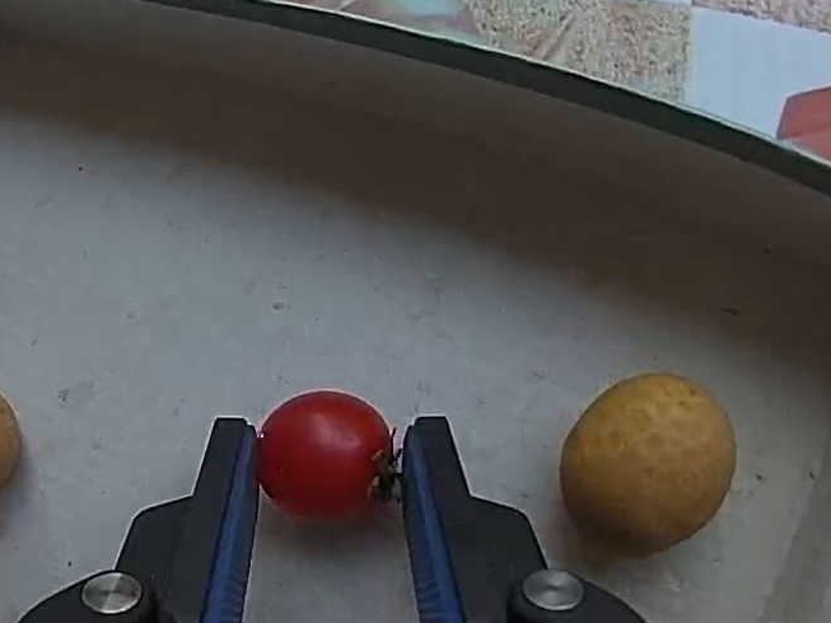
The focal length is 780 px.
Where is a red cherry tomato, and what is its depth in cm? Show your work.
Position in the image: (326, 455)
Endpoints: (327, 389), (327, 521)
Apparent size = 521 − 389 = 132 px
Physical size ≈ 2.1 cm
Distance = focal length × physical size / apparent size = 780 × 2.1 / 132 = 12.4 cm
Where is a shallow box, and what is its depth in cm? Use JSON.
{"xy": [409, 74], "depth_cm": 11.8}
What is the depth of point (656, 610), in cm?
11.3
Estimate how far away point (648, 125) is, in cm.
10.1
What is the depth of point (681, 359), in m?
0.119
